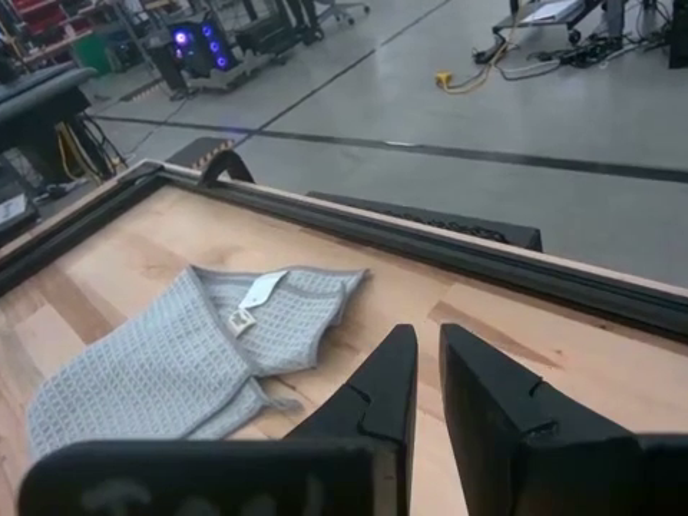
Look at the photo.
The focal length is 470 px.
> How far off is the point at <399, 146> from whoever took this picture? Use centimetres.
254 centimetres
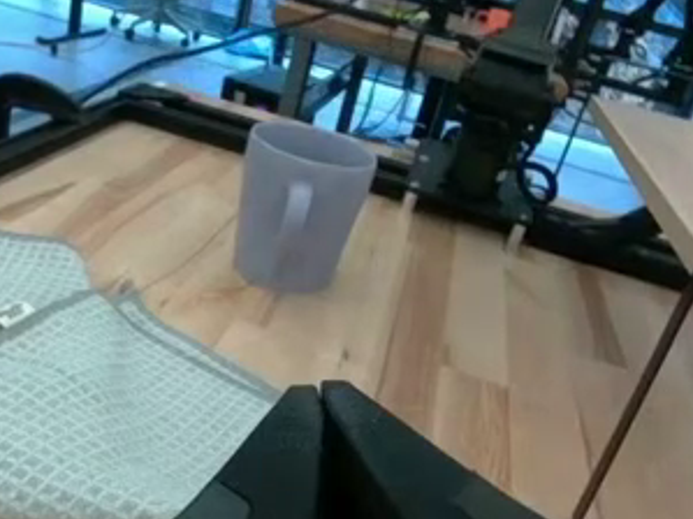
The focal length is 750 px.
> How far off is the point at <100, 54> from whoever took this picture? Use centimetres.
457 centimetres
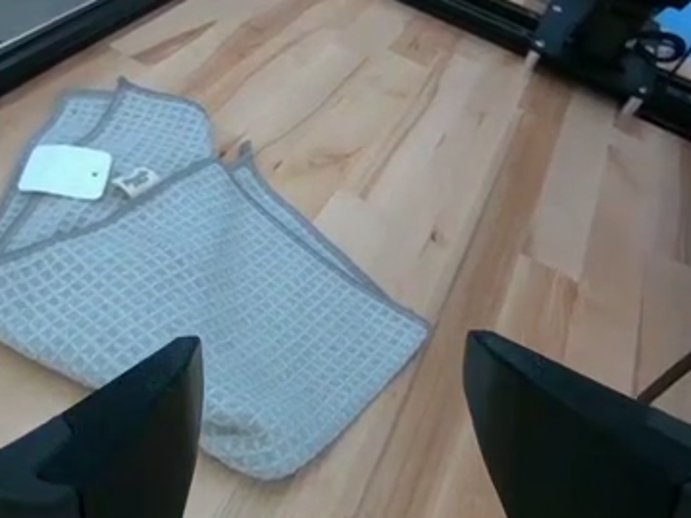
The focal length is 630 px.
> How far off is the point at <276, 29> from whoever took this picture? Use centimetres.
57 centimetres
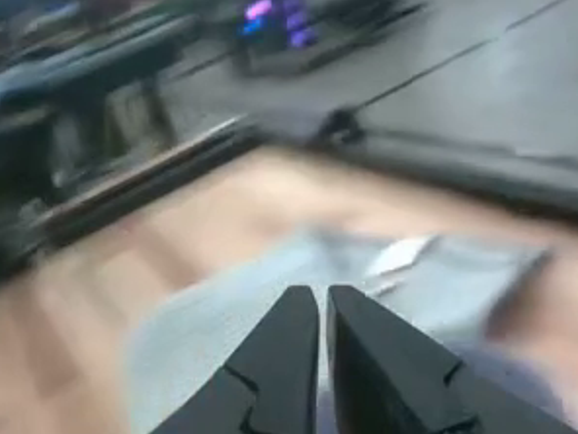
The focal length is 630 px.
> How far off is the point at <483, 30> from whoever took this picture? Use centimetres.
419 centimetres
